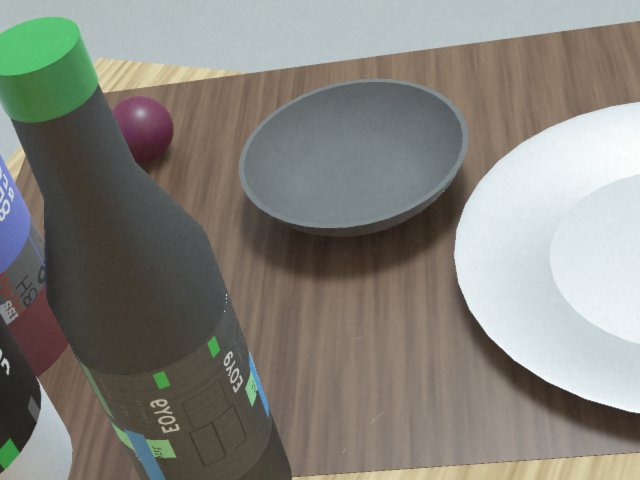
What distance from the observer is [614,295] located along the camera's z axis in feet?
1.658

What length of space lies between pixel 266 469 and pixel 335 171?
0.218 m

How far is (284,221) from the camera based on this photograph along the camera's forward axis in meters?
0.548

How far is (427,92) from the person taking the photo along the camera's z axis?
1.980ft

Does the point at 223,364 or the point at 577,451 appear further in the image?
the point at 577,451

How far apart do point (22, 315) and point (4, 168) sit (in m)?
0.072

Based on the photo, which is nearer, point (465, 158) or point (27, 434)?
point (27, 434)

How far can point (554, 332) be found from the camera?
1.600 feet

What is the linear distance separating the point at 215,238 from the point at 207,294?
0.727 ft

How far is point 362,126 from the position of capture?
0.625 metres

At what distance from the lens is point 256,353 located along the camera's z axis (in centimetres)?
52.8

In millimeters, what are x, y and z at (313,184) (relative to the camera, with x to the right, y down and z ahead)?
(-4, -31, 606)

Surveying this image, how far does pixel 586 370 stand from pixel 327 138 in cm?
22.5

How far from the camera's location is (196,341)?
37.7cm

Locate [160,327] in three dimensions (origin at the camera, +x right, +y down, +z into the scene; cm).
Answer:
(-5.3, 2.9, 36.3)

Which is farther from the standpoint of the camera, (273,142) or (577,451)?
(273,142)

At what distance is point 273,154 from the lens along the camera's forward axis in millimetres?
611
